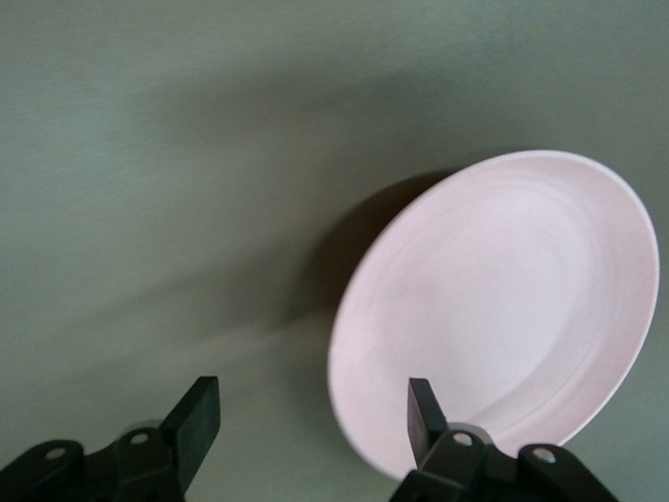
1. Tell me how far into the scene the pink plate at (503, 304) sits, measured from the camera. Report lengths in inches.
Somewhere near 9.5 in.
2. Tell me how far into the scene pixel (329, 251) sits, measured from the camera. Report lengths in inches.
Somewhere near 8.3 in.
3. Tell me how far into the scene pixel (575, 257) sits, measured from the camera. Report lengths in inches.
Somewhere near 9.5 in.
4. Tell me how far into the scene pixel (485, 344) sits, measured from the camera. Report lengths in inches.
Somewhere near 9.7 in.
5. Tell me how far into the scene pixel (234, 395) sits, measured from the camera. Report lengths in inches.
Somewhere near 8.7 in.
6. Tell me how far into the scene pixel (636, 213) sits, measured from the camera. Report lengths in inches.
Somewhere near 8.6 in.
